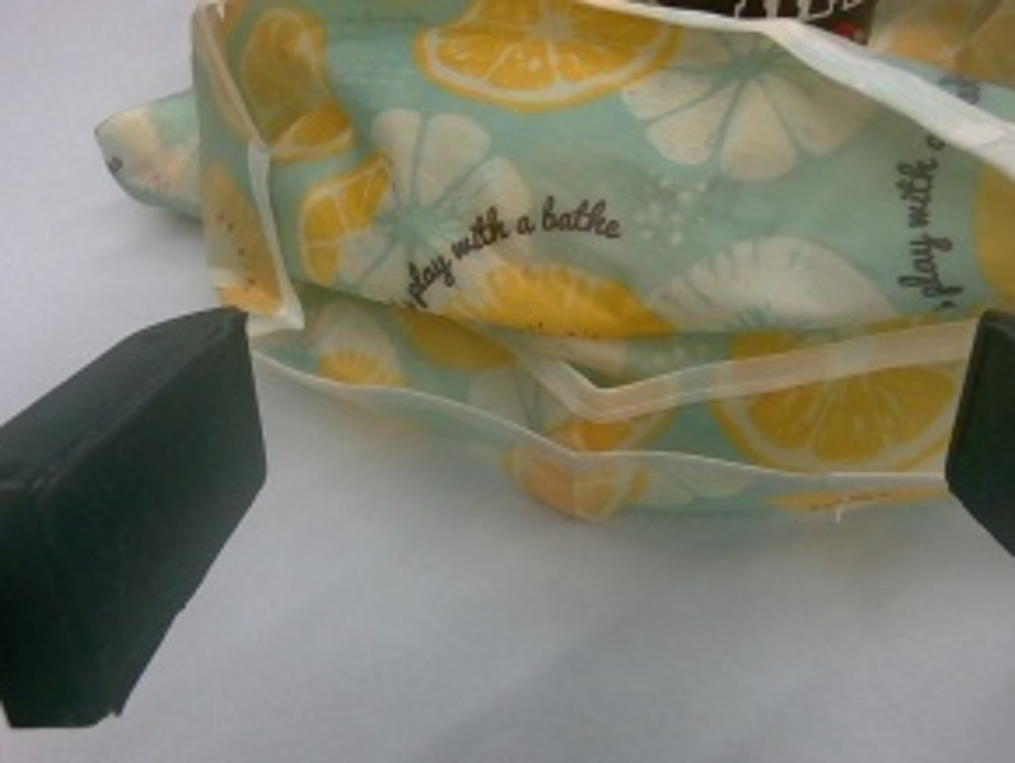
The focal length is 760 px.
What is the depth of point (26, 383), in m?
0.176
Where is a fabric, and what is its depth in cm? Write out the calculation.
Position in the image: (621, 232)
Edges: (698, 15), (698, 509)
Apparent size = 509 - 15 = 494 px
Real size ~ 8.2 cm
Distance from the camera = focal length * real size / apparent size = 760 * 8.2 / 494 = 12.6 cm
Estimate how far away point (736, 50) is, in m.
0.122
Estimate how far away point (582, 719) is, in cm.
12.1
